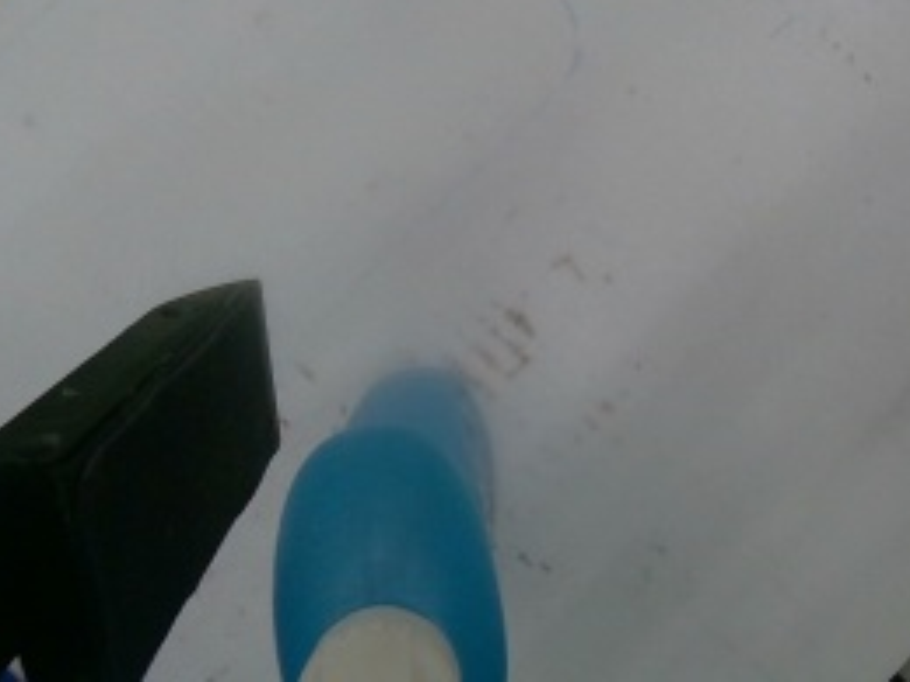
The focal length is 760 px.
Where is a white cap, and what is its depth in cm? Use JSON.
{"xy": [386, 645], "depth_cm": 14.6}
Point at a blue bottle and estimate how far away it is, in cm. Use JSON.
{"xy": [386, 571], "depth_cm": 16.2}
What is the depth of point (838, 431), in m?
0.35
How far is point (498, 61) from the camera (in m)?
0.34
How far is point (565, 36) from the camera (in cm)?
34.3
